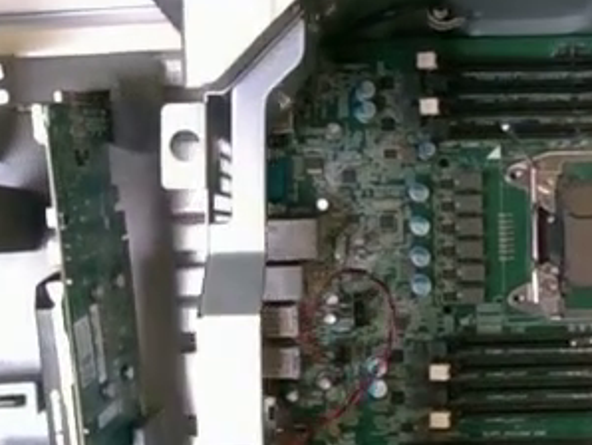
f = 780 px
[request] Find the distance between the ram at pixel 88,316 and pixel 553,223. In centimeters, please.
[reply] I get 20.5 cm.
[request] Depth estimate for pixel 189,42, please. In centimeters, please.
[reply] It's roughly 21.5 cm from the lens.
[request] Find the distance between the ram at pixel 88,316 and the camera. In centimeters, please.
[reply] I'd estimate 30.8 cm.
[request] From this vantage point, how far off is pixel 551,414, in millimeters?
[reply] Estimated at 349 mm.
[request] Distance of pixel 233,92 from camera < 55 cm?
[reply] yes
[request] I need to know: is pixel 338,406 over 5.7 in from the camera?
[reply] yes
